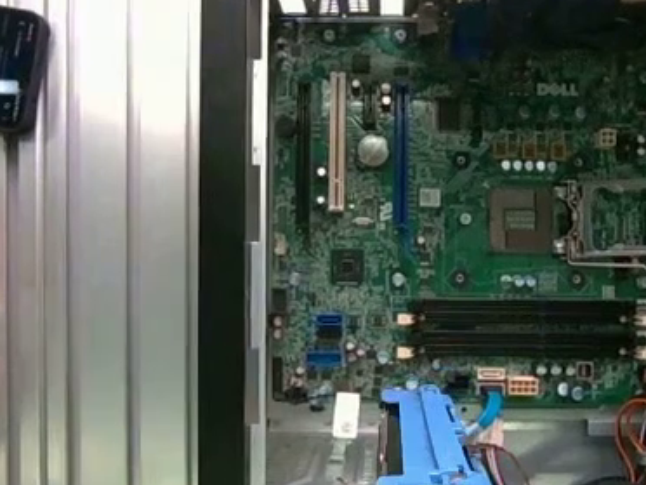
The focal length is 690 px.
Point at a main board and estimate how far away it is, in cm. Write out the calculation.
Position in the image: (471, 205)
Edges: (470, 394), (473, 45)
Size in pixels = √((473 - 470)² + (394 - 45)²) = 349 px
Real size ≈ 22.0 cm
Distance from the camera = focal length · real size / size in pixels = 690 · 22.0 / 349 = 43.5 cm
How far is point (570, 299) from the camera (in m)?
0.44
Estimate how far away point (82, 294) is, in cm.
45.5
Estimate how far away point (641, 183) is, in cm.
42.4
